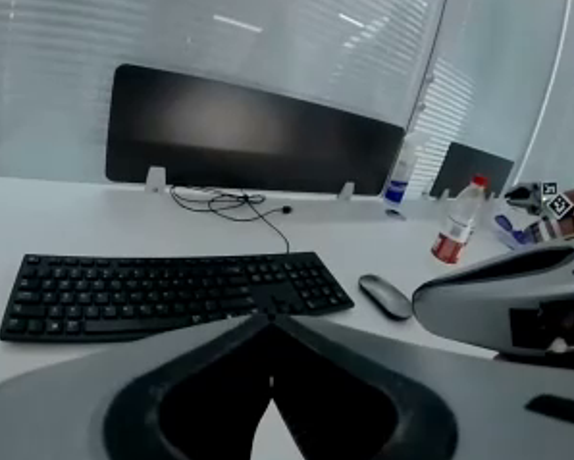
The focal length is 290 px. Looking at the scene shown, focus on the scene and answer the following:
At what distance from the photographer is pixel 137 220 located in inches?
18.81

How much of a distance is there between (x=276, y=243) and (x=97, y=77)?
475 millimetres

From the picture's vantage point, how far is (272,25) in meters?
0.536

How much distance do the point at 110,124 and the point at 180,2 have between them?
0.277 m

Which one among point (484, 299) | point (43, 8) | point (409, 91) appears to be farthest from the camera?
point (409, 91)

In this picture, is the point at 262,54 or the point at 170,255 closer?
the point at 170,255

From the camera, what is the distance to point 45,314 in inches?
9.86

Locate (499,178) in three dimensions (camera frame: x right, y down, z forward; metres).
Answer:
(1.171, -0.244, 1.395)

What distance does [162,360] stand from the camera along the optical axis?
0.073m

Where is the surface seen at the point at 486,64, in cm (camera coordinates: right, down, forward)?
(82.0, -63.0, 92.6)

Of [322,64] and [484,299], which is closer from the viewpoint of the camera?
[484,299]

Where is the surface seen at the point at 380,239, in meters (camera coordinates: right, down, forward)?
(0.222, 0.026, 0.687)

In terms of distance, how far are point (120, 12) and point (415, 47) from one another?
31.57 inches

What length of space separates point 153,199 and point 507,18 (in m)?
1.493

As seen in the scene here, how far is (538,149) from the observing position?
1468 millimetres

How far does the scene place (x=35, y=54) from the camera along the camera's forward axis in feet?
1.187

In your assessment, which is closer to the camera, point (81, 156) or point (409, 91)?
point (81, 156)

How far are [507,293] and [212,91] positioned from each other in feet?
1.849

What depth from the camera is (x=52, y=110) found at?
428mm

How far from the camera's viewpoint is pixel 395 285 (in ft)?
1.756

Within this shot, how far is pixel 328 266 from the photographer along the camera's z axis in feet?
1.741

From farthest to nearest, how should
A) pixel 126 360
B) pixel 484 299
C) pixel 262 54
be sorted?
pixel 262 54, pixel 484 299, pixel 126 360

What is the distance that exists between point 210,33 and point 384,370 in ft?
2.062
